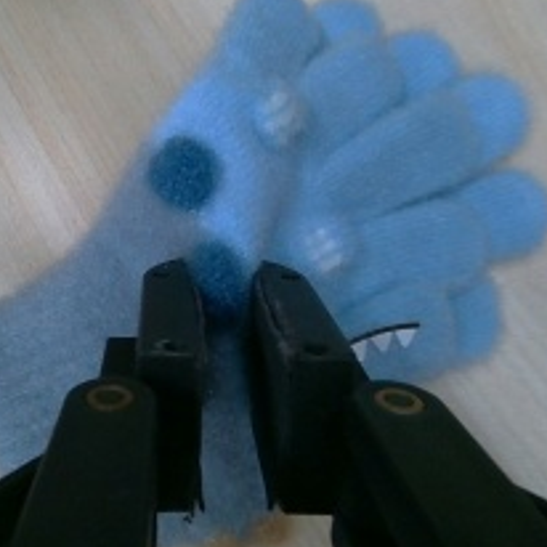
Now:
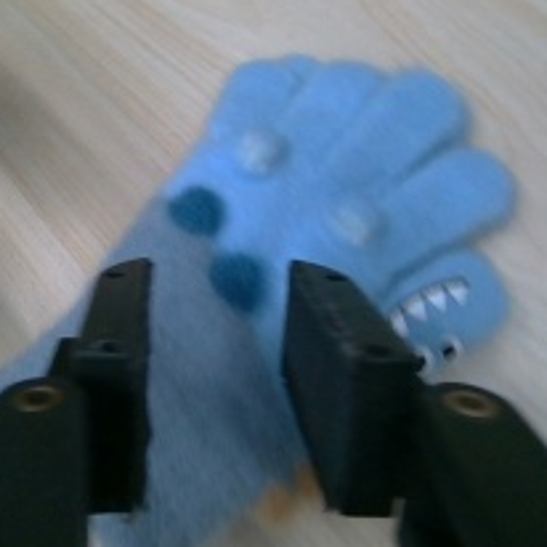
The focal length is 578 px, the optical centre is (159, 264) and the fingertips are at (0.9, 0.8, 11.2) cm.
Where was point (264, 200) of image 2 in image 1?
[265, 181]
